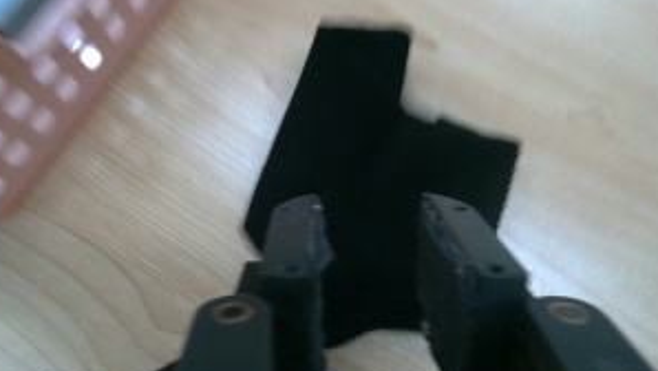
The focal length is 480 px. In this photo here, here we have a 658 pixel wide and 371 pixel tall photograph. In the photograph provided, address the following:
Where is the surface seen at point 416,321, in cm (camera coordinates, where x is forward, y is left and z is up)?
(18.8, -3.5, -5.4)

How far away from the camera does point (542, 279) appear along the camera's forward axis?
191 mm

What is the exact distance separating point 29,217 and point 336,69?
0.141 meters

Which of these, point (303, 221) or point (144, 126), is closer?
point (303, 221)

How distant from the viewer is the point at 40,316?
184 millimetres

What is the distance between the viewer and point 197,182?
198mm

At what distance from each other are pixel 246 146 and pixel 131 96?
2.15 inches

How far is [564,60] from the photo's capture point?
212mm

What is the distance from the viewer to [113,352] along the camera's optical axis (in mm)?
182

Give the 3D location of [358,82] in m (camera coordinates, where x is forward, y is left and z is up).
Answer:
(0.206, -0.013, 0.043)

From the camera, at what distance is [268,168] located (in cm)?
19.9

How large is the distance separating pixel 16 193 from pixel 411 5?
0.599ft

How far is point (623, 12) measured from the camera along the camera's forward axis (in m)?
0.218

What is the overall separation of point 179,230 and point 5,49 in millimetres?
85

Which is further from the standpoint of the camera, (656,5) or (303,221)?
(656,5)

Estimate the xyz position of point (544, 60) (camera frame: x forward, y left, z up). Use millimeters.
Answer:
(212, -94, 54)

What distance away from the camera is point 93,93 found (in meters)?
0.197

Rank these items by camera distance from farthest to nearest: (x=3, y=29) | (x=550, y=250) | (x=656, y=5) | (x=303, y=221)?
(x=656, y=5) > (x=550, y=250) > (x=3, y=29) > (x=303, y=221)

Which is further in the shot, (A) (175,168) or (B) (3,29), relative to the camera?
(A) (175,168)

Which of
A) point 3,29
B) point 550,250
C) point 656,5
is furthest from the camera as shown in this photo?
point 656,5

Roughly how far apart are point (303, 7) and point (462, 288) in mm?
172

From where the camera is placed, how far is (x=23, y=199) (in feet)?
0.633
